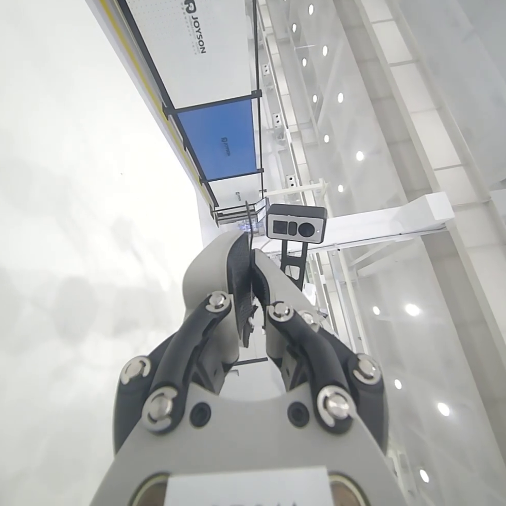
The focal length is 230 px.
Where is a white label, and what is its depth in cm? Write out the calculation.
Location: (295, 486)
Edge pixels: (167, 486), (329, 486)
Apparent size = 329 - 167 = 162 px
Physical size ~ 3.4 cm
Distance from the camera = focal length * physical size / apparent size = 230 * 3.4 / 162 = 4.8 cm
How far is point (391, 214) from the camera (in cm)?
304.3
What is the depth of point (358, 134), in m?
4.065
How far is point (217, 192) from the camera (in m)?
3.038
